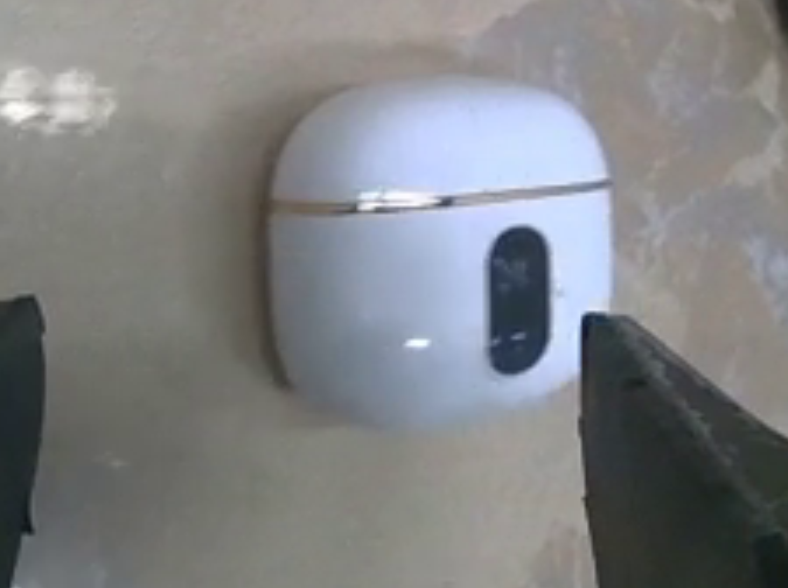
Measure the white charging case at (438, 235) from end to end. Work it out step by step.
Actual size ≈ 4.2 cm
Endpoints: (430, 82), (449, 421)
Size in pixels = √((449 - 430)² + (421 - 82)²) = 340 px
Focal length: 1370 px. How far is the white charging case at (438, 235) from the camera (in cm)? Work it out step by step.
Depth = focal length · actual size / size in pixels = 1370 · 4.2 / 340 = 16.9 cm
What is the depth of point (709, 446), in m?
0.102
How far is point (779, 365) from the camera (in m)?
0.255
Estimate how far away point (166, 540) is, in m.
0.164
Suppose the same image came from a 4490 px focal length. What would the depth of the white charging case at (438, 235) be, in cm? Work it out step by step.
Depth = focal length · actual size / size in pixels = 4490 · 4.2 / 340 = 55.5 cm
